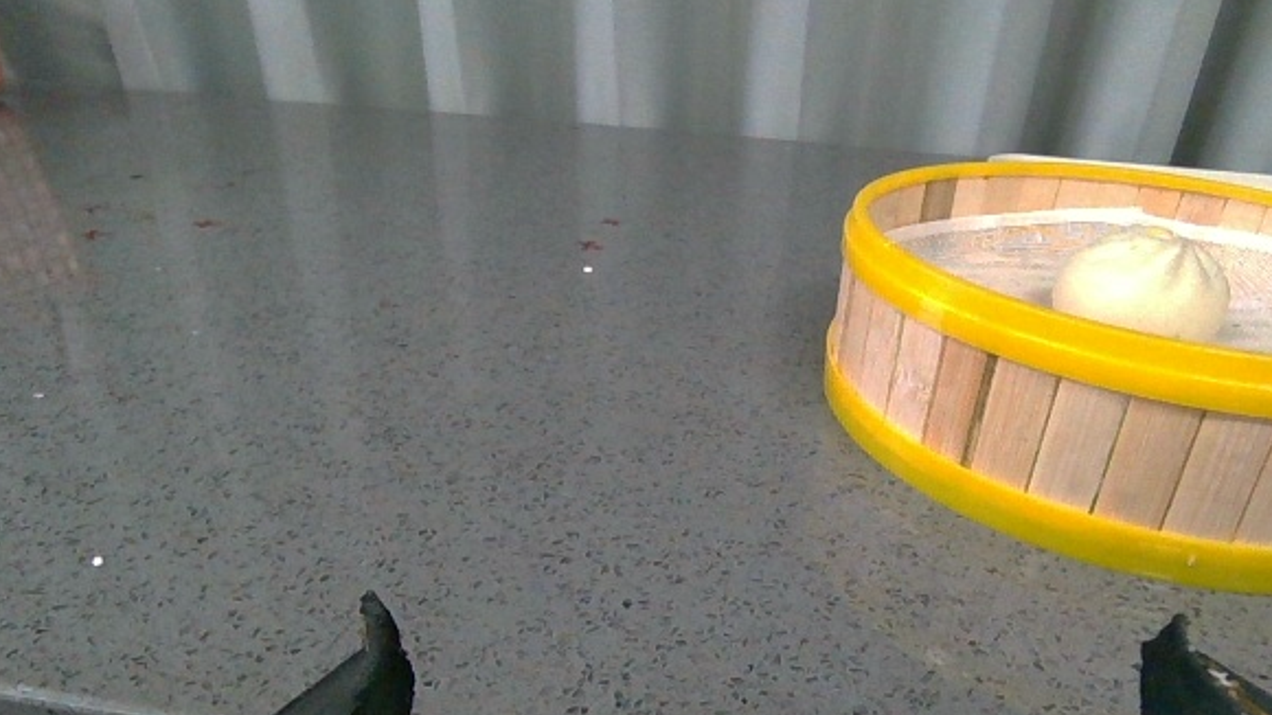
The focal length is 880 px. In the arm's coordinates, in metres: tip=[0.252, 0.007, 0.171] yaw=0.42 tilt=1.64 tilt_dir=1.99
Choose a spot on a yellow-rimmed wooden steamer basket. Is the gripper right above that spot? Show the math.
Yellow-rimmed wooden steamer basket: at (1086, 437)
Spot straight below the gripper: below the image
Gap right in the image ~ 0.098 m
Gap up in the image ~ 0.131 m
Image right, in the arm's axes = (cos(yaw), sin(yaw)) = (cos(0.42), sin(0.42)) = (0.913, 0.408)
Image up, in the arm's axes = (-sin(yaw), cos(yaw)) = (-0.408, 0.913)
Move = gap right * image right + gap up * image up = 0.098 * (0.913, 0.408) + 0.131 * (-0.408, 0.913) = (0.036, 0.160) m
Goal = tip + move = (0.252, 0.007) + (0.036, 0.160) = (0.288, 0.167) m
Distance to move = sqrt(0.036**2 + 0.160**2) = 0.164 m
Lined up (within 0.02 m)? 0.164 >= 0.02, so no
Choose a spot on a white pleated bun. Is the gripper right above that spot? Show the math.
White pleated bun: at (1143, 279)
Spot straight below the gripper: below the image
Gap right in the image ~ 0.145 m
Gap up in the image ~ 0.212 m
Image right, in the arm's axes = (cos(yaw), sin(yaw)) = (cos(0.42), sin(0.42)) = (0.913, 0.408)
Image up, in the arm's axes = (-sin(yaw), cos(yaw)) = (-0.408, 0.913)
Move = gap right * image right + gap up * image up = 0.145 * (0.913, 0.408) + 0.212 * (-0.408, 0.913) = (0.046, 0.253) m
Goal = tip + move = (0.252, 0.007) + (0.046, 0.253) = (0.298, 0.260) m
Distance to move = sqrt(0.046**2 + 0.253**2) = 0.257 m
Lined up (within 0.02 m)? 0.257 >= 0.02, so no
